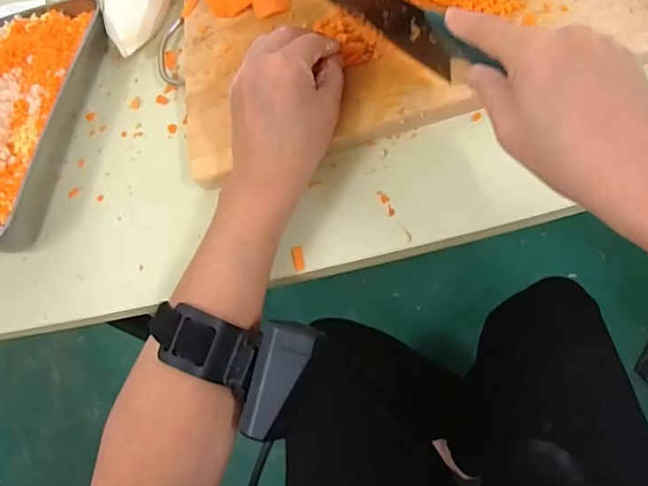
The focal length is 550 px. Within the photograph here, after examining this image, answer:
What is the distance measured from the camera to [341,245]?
0.340m

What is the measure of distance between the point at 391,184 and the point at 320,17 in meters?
0.149

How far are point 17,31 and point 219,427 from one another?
42.5 centimetres

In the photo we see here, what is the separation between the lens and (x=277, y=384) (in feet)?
0.969

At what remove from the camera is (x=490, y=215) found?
32.6 cm

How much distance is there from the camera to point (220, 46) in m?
0.413

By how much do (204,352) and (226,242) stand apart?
0.065 m

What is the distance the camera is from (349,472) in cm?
54.7

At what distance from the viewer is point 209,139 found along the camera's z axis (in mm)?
374

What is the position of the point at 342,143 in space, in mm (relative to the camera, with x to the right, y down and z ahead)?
(12, -64, 350)

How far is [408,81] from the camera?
35.5 centimetres

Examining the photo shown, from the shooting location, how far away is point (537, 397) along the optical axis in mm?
508

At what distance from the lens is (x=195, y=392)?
292 mm

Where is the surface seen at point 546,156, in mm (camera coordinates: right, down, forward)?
(91, -34, 211)

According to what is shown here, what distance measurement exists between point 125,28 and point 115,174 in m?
0.130

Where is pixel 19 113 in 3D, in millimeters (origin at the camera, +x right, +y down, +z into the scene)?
(-264, -105, 414)
